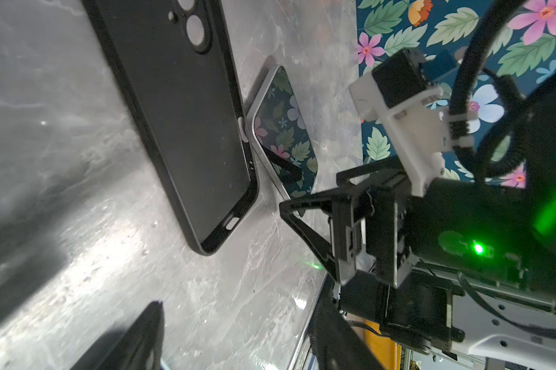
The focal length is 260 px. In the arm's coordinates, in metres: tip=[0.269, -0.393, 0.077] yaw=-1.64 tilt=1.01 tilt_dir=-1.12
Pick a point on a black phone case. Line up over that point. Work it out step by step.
Black phone case: pixel (178, 84)
Spot straight below the gripper: (135, 272)
Error right in the image ≈ 0.025 m
Error up in the image ≈ 0.093 m
Image right, in the arm's axes = (cos(yaw), sin(yaw)) = (cos(-1.64), sin(-1.64)) = (-0.069, -0.998)
Image up, in the arm's axes = (-sin(yaw), cos(yaw)) = (0.998, -0.069)
Move = error right · image right + error up · image up = 0.025 · (-0.069, -0.998) + 0.093 · (0.998, -0.069) = (0.091, -0.031) m
Target = tip + move = (0.269, -0.393) + (0.091, -0.031) = (0.360, -0.424) m
Distance to move = √(0.091² + (-0.031)²) = 0.096 m
Lined up before moving (within 0.02 m)? 0.096 ≥ 0.02, so no
